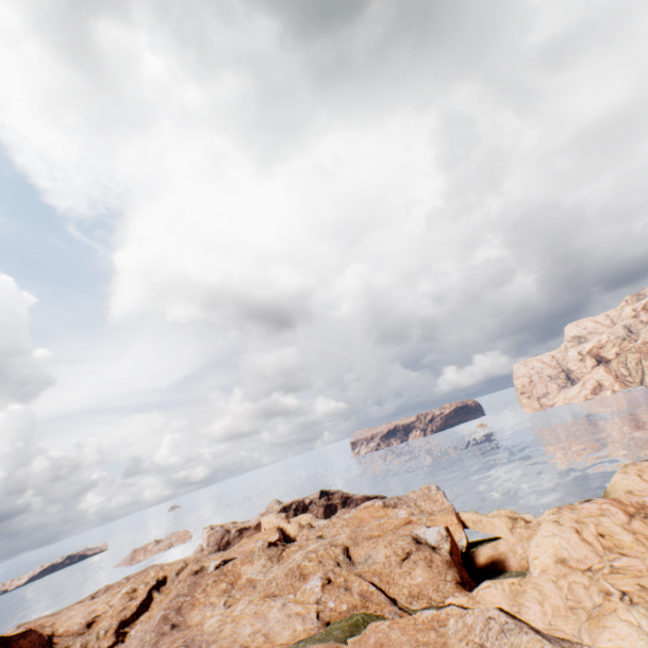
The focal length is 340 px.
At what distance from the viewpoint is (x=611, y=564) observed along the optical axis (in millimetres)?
21235

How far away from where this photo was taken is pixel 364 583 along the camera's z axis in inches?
1341

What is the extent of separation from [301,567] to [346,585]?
23.1 ft

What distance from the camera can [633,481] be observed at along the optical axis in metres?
42.9

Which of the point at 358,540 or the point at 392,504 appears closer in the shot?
the point at 358,540

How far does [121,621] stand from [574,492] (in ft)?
269

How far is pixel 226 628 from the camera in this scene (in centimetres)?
3265

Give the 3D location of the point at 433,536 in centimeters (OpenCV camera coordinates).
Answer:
(1256, 2469, 3870)

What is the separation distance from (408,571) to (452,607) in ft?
53.1

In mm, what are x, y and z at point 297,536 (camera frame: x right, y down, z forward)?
(-6039, 48385, 75593)

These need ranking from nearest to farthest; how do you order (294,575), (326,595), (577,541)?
1. (577,541)
2. (326,595)
3. (294,575)

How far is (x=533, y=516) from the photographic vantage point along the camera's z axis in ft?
188

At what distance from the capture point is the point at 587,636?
718 inches

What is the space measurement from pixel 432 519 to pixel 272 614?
126 ft

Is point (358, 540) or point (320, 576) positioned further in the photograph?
point (358, 540)

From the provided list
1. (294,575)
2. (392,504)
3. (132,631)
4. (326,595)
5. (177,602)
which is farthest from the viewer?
(392,504)

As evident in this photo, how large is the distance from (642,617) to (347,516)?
165 ft

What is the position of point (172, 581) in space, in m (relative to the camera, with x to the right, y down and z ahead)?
(-27.19, 46.66, 60.01)

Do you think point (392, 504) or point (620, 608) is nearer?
point (620, 608)

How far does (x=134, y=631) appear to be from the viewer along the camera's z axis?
47.0m

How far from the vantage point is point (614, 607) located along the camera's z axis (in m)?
18.6

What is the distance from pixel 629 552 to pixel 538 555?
23.7 ft

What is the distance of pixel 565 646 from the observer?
15223 millimetres
